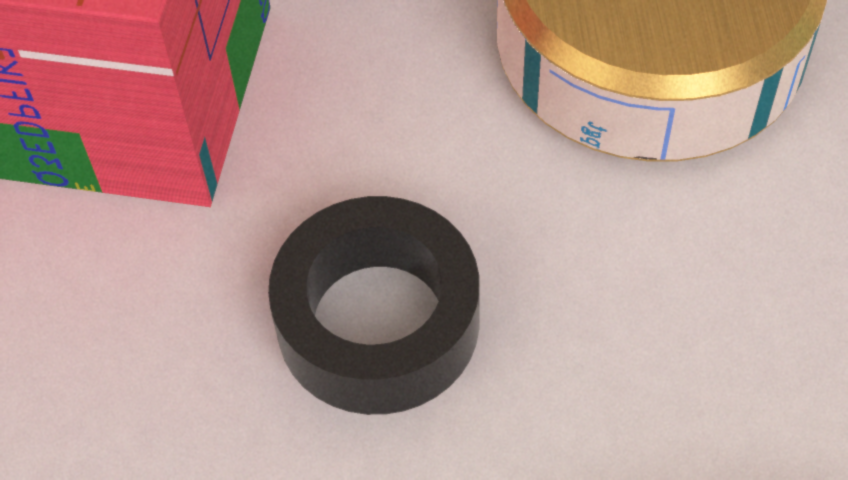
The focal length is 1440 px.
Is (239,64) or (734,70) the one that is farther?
(239,64)

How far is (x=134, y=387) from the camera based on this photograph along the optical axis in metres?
0.349

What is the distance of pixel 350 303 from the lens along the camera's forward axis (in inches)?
14.16

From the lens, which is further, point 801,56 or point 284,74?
point 284,74

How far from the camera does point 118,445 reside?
341 millimetres

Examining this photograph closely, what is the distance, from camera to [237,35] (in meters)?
0.378

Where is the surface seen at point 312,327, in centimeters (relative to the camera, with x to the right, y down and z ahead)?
(-2.6, 2.0, 33.5)

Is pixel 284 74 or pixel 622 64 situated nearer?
pixel 622 64

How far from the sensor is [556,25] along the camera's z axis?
0.360m

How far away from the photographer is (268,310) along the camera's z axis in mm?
359

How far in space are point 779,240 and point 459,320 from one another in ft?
0.294

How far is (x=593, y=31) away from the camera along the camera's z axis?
1.176 ft

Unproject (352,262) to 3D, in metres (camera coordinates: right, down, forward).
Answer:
(-0.018, 0.006, 0.361)

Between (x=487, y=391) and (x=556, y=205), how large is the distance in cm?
5.6

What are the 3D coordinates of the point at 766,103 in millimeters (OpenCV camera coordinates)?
(87, -35, 366)

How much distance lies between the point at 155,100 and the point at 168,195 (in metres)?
0.042

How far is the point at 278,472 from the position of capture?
0.337 metres

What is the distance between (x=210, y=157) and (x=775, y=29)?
0.145 meters

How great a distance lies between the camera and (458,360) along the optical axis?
1.117 ft
